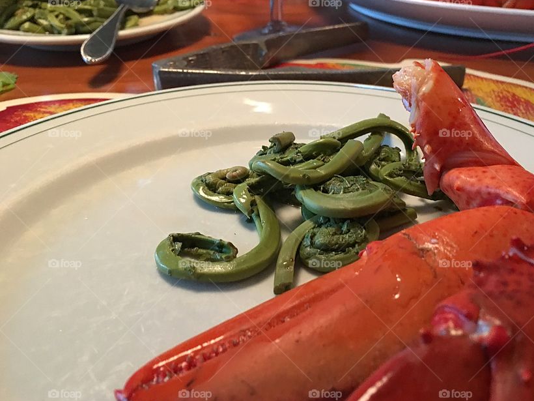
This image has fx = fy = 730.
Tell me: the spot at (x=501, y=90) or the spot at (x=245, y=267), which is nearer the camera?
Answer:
The spot at (x=245, y=267).
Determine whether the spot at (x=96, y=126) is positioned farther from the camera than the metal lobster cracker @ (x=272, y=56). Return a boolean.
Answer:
False
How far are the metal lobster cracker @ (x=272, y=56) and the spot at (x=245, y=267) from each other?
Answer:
7.6 in.
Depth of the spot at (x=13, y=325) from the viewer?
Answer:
11.6 in.
